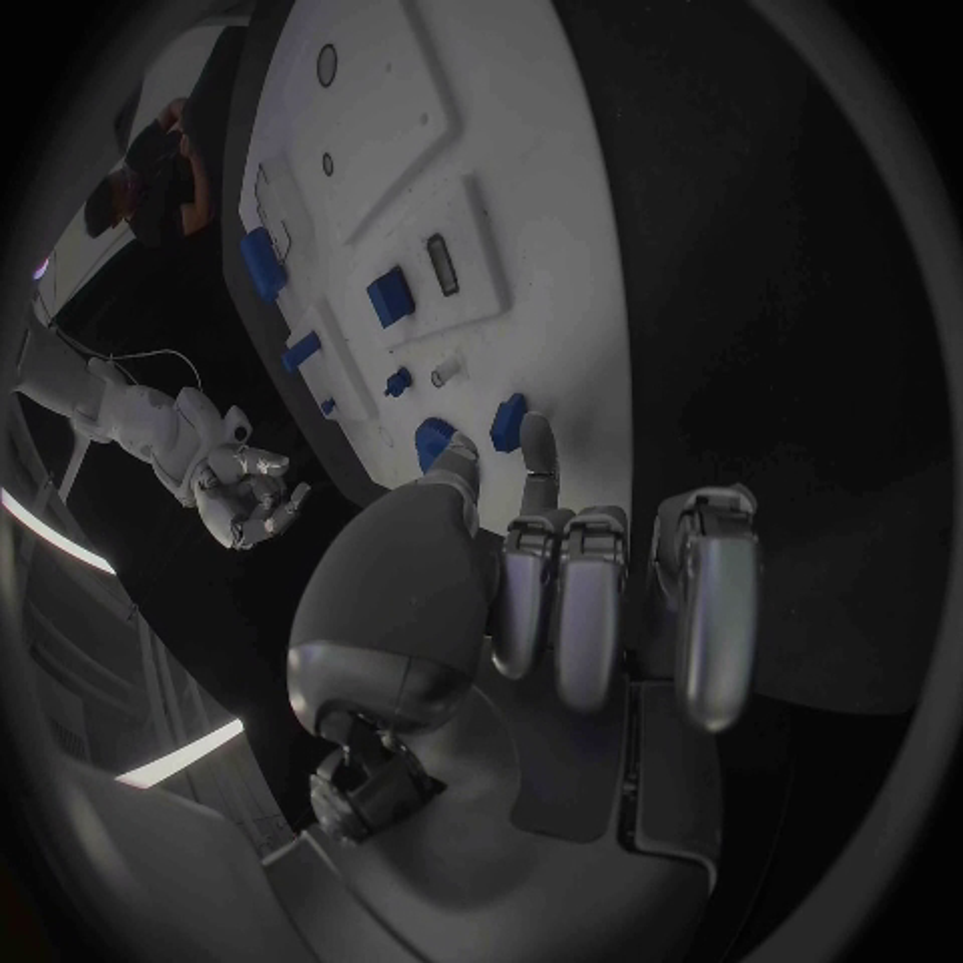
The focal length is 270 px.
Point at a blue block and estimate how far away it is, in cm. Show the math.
Pixel: (390, 295)
Edges: (382, 275), (400, 318)
Span in pixels = sqrt((400 - 382)^2 + (318 - 275)^2) = 47 px
Actual span ≈ 2.2 cm
Distance from the camera = focal length * actual span / span in pixels = 270 * 2.2 / 47 = 12.6 cm
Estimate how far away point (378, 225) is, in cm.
12.6
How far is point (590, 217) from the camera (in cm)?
7.5
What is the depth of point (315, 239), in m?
0.160
